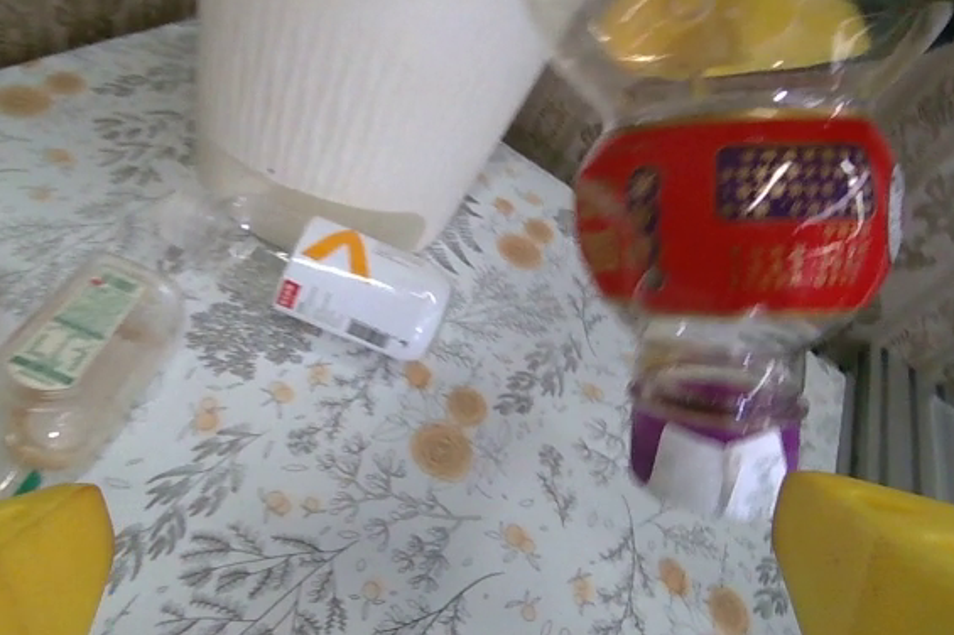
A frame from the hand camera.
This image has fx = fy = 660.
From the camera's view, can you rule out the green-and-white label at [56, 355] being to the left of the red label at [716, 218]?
no
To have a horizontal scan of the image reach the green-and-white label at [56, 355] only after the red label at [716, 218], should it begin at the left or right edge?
right
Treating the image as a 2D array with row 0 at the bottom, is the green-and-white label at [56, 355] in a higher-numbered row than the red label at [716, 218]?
no
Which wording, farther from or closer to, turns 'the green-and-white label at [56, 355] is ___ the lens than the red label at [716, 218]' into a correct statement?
farther from
